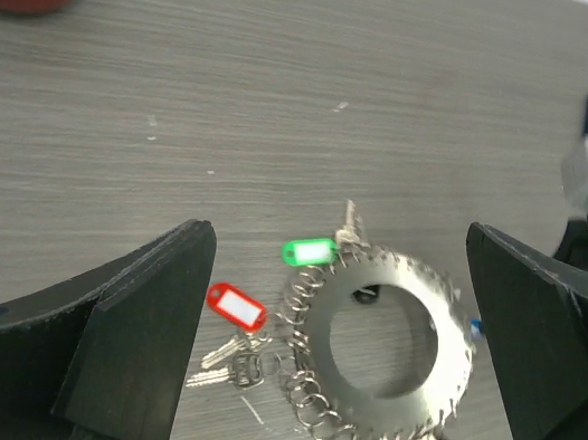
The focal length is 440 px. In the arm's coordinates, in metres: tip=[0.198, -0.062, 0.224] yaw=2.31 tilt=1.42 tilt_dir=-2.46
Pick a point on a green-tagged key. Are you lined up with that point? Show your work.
Green-tagged key: at (300, 252)
Spot straight below the gripper: (229, 336)
Offset right in the picture ~ 0.049 m
Offset up in the picture ~ 0.070 m
Picture right, in the arm's axes = (cos(yaw), sin(yaw)) = (cos(2.31), sin(2.31)) = (-0.674, 0.739)
Picture up, in the arm's axes = (-sin(yaw), cos(yaw)) = (-0.739, -0.674)
Move = offset right * picture right + offset up * picture up = 0.049 * (-0.674, 0.739) + 0.070 * (-0.739, -0.674) = (-0.085, -0.011) m
Target = tip + move = (0.198, -0.062) + (-0.085, -0.011) = (0.113, -0.073) m
Length of the move = sqrt((-0.085)**2 + (-0.011)**2) = 0.086 m
Lined up (within 0.02 m)? 0.086 >= 0.02, so no
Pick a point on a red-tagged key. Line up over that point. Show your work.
Red-tagged key: at (228, 300)
Spot straight below the gripper: (229, 336)
Offset right in the picture ~ -0.005 m
Offset up in the picture ~ 0.023 m
Picture right, in the arm's axes = (cos(yaw), sin(yaw)) = (cos(2.31), sin(2.31)) = (-0.674, 0.739)
Picture up, in the arm's axes = (-sin(yaw), cos(yaw)) = (-0.739, -0.674)
Move = offset right * picture right + offset up * picture up = -0.005 * (-0.674, 0.739) + 0.023 * (-0.739, -0.674) = (-0.014, -0.019) m
Target = tip + move = (0.198, -0.062) + (-0.014, -0.019) = (0.184, -0.081) m
Length of the move = sqrt((-0.014)**2 + (-0.019)**2) = 0.024 m
Lined up before moving (within 0.02 m)? 0.024 >= 0.02, so no
